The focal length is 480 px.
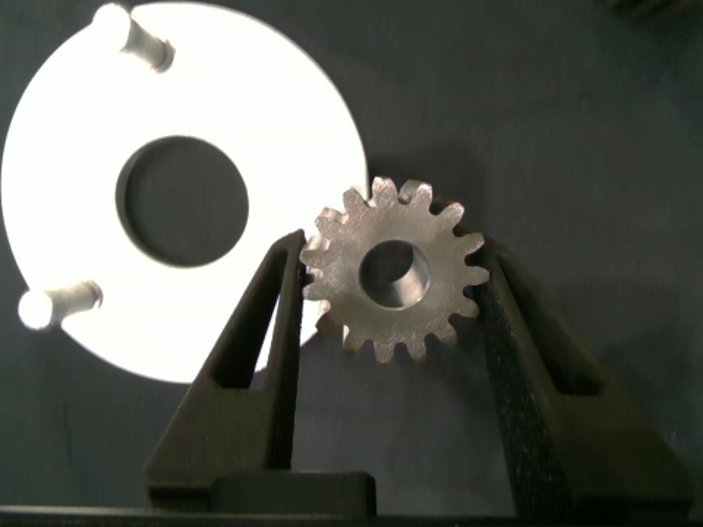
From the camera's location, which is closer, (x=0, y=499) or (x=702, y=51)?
(x=702, y=51)

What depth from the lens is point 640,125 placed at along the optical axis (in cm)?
17.0

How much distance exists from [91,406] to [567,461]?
0.18 metres

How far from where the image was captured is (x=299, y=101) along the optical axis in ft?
0.55

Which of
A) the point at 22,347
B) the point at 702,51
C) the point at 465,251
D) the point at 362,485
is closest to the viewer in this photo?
the point at 362,485

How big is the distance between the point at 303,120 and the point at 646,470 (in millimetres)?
142

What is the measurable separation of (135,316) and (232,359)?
0.11 metres

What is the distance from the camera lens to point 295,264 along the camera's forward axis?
107mm

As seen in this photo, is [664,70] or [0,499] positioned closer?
[664,70]

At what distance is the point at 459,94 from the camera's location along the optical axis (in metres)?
0.17

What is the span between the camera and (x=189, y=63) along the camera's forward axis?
16.6 centimetres

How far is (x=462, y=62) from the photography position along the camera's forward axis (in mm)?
168

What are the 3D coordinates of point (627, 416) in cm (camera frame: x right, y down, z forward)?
(4.3, 2.4, 7.4)

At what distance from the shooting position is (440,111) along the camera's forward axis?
0.17 m

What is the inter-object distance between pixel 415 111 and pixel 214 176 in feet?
0.25

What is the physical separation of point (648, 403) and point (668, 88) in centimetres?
11.8

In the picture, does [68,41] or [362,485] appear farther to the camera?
[68,41]

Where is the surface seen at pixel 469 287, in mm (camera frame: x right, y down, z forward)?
(29, 6, 117)

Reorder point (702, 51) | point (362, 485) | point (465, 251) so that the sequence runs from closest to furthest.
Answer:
point (362, 485)
point (465, 251)
point (702, 51)

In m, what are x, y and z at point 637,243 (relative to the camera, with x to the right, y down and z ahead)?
(0.106, -0.007, 0.177)

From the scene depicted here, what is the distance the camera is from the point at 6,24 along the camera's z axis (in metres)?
0.17

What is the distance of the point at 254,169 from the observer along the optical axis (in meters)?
0.17

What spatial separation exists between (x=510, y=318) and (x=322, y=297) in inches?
1.56
